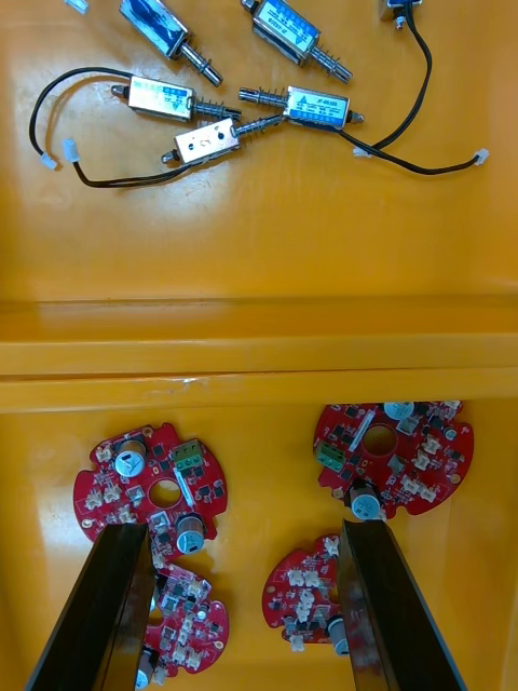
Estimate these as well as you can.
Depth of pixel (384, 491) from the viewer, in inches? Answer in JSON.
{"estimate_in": 10.1}
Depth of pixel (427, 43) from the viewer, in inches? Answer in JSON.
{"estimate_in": 8.0}
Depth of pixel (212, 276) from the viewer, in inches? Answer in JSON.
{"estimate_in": 9.2}
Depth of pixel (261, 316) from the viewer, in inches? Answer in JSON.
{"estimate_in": 8.2}
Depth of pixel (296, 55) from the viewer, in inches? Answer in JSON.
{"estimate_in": 7.7}
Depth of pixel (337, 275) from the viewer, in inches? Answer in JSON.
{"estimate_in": 9.2}
